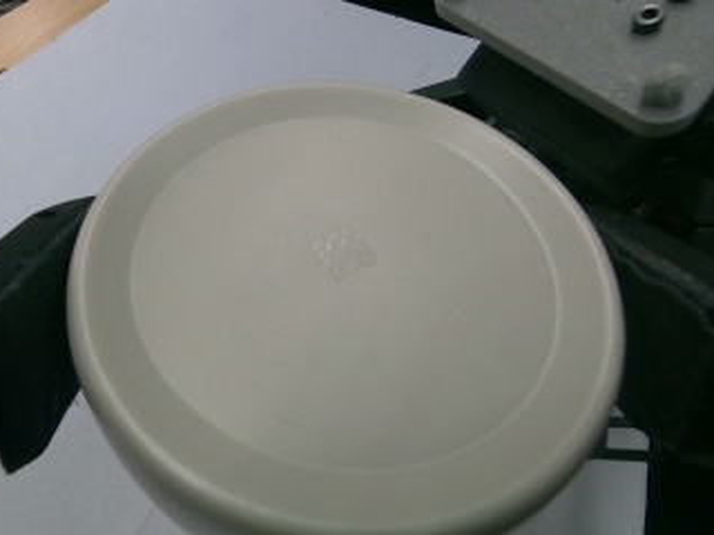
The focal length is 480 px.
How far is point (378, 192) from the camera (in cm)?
8.3
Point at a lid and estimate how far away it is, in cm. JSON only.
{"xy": [346, 324], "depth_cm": 7.1}
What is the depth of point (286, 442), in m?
0.061
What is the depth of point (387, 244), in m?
0.079
